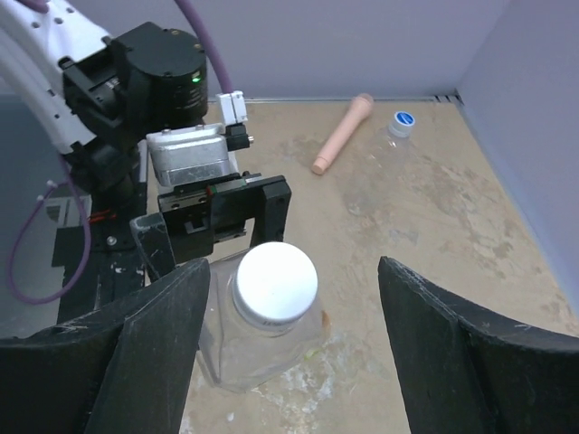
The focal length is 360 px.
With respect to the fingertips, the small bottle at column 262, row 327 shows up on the left side of the frame.
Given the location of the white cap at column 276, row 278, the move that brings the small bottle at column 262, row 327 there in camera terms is 1 centimeter right, 2 centimeters up and 0 centimeters forward.
